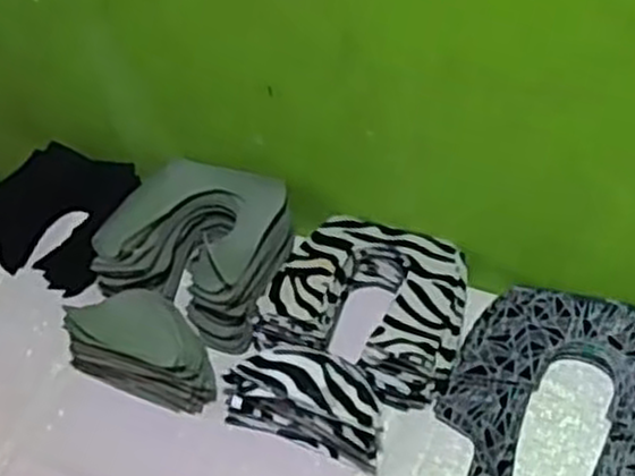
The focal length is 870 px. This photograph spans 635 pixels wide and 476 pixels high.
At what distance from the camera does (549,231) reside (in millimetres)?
694

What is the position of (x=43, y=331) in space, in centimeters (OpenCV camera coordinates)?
(-24.4, 8.3, 78.3)

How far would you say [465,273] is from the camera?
2.402 feet

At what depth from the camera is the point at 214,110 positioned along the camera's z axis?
0.783 metres

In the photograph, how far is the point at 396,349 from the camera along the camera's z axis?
0.676m

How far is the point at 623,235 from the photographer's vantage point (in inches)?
25.92

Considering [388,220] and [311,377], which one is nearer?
[311,377]

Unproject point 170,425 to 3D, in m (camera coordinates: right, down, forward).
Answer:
(-0.118, 0.151, 0.706)

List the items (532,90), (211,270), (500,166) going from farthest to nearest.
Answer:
(211,270)
(500,166)
(532,90)

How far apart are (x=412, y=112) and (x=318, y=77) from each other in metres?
0.082

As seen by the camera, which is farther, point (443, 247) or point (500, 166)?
point (443, 247)

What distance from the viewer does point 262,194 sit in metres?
0.786

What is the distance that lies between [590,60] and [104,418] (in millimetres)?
469

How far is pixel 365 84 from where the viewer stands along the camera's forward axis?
66.2 cm

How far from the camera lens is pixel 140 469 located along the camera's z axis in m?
0.690

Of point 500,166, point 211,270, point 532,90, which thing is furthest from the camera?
point 211,270

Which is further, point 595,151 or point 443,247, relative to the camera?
point 443,247

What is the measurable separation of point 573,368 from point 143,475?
1.177 ft

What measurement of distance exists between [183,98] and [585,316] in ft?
1.310

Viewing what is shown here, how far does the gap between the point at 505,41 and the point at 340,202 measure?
0.819ft

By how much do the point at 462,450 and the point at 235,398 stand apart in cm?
18.6

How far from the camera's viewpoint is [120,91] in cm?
83.6

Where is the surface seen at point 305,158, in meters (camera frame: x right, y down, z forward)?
(-0.010, -0.070, 0.760)
